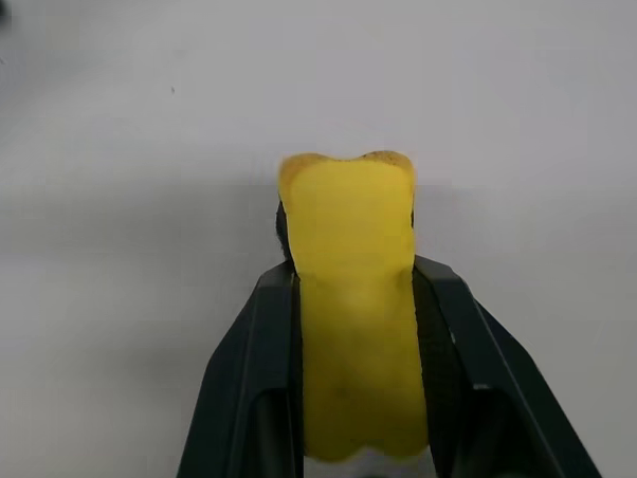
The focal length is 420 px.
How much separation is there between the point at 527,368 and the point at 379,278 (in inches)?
1.20

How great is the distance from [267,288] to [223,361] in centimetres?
1.8

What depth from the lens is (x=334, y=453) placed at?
0.077 metres

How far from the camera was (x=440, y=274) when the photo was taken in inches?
3.28

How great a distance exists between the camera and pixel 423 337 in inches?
3.09

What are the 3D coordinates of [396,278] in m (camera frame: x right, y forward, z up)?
(0.016, 0.085, -0.008)

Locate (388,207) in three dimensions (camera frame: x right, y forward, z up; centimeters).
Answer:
(1.5, 8.9, 0.7)

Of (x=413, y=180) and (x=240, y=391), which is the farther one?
(x=413, y=180)

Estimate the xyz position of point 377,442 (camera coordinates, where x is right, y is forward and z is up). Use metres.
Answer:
(0.011, 0.077, -0.038)

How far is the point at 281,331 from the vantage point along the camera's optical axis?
0.068 metres

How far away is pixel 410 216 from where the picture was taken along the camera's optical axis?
0.093 metres

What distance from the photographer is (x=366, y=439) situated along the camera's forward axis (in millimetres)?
77

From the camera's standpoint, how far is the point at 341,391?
0.258 ft

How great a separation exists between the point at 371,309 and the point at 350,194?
2.5 cm

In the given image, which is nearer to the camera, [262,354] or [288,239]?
[262,354]

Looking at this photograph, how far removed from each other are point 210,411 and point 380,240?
0.151ft

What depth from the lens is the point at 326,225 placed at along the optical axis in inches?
3.44

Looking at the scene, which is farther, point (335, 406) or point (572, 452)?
point (335, 406)

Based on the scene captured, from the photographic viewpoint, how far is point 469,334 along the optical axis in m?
0.067

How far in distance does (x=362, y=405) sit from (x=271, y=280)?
0.097 ft

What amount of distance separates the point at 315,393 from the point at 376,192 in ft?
0.139
